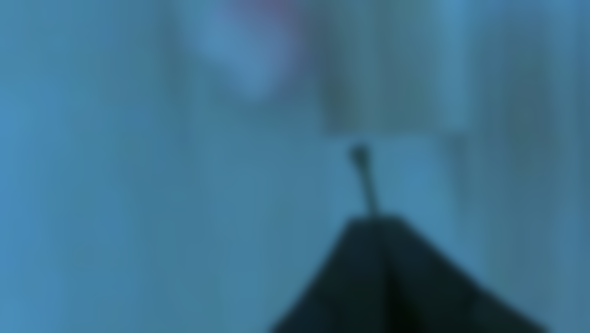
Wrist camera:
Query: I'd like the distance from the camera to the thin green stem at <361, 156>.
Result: Around 17.9 centimetres.
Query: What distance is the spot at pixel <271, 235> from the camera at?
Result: Around 19.2 centimetres.
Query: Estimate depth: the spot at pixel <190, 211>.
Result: Around 19.5 centimetres.
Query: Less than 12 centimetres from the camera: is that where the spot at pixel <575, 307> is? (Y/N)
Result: N.
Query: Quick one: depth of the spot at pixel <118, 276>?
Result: Around 20.6 centimetres.
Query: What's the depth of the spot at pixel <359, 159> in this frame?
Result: Around 18.0 centimetres.
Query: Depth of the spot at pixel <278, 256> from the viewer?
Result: Around 19.3 centimetres.
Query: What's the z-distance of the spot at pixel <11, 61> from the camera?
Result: Around 19.2 centimetres.
